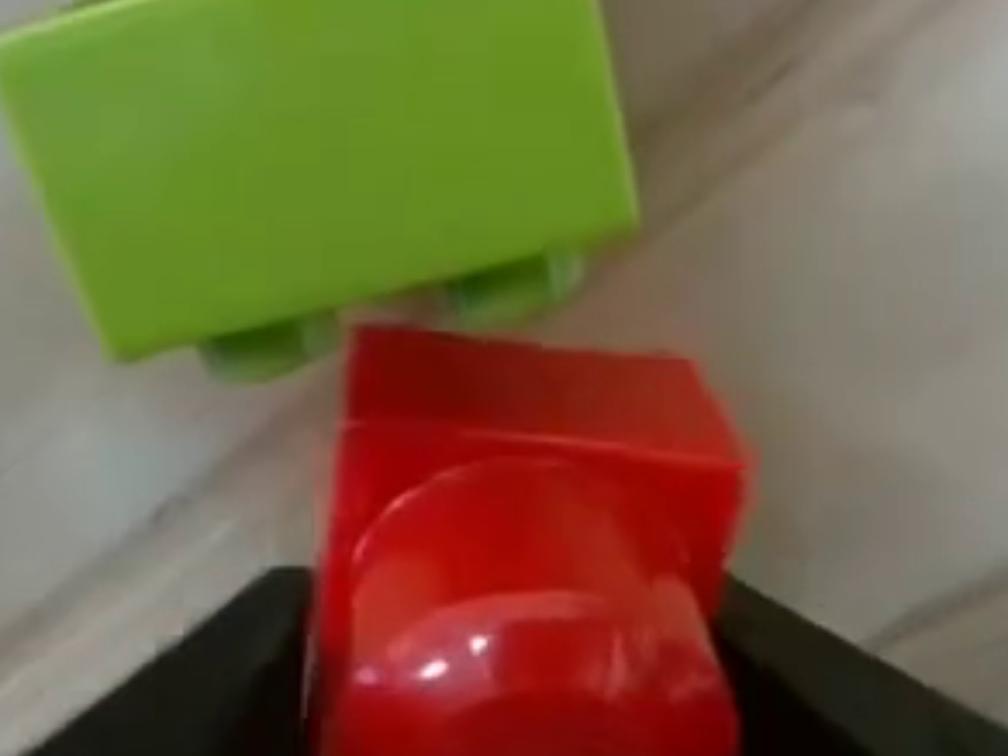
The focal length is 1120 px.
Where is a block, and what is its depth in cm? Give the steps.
Pixel: (319, 119)
Edge pixels: (54, 228), (610, 64)
Size in the image = √((610 - 54)² + (228 - 64)²) = 580 px
True size ≈ 3.1 cm
Distance from the camera = focal length × true size / size in the image = 1120 × 3.1 / 580 = 6.0 cm
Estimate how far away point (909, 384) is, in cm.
9.8
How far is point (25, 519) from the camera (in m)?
0.11
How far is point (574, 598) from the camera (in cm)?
7.1
